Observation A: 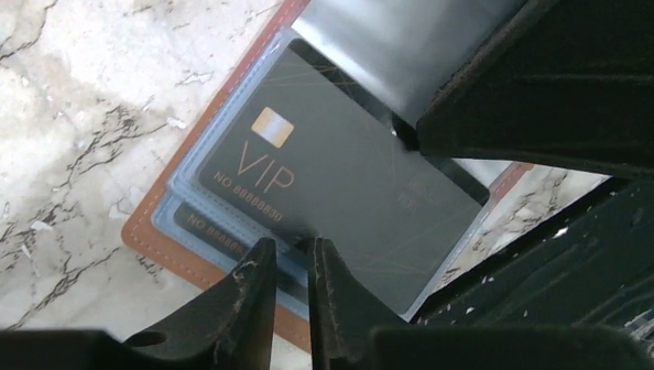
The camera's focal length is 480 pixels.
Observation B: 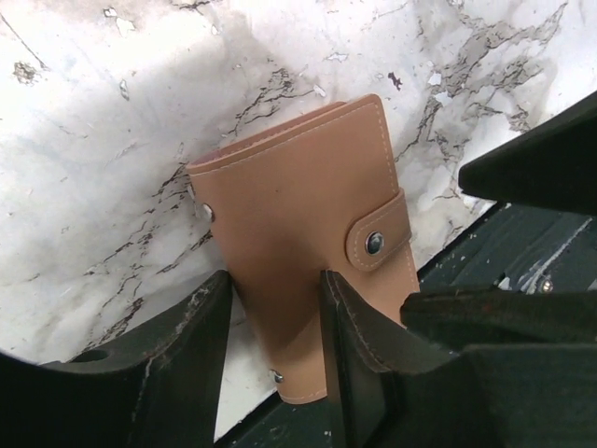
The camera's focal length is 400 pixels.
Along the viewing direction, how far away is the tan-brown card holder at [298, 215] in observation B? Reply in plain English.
The camera sees the tan-brown card holder at [298, 215] in observation B at a depth of 0.137 metres.
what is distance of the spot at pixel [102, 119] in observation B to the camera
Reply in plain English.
The spot at pixel [102, 119] in observation B lies at roughly 0.121 metres from the camera.
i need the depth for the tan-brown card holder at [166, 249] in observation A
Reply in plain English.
The tan-brown card holder at [166, 249] in observation A sits 0.161 metres from the camera.
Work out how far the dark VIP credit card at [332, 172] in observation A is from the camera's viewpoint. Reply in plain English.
The distance from the camera to the dark VIP credit card at [332, 172] in observation A is 0.161 metres.
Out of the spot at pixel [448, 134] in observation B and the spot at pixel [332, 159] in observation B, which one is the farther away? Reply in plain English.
Of the pair the spot at pixel [448, 134] in observation B and the spot at pixel [332, 159] in observation B, the one farther out is the spot at pixel [448, 134] in observation B.
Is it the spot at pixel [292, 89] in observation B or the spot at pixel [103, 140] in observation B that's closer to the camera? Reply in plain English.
Between the spot at pixel [292, 89] in observation B and the spot at pixel [103, 140] in observation B, the one more in the foreground is the spot at pixel [103, 140] in observation B.
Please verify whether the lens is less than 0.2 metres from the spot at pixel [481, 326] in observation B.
yes
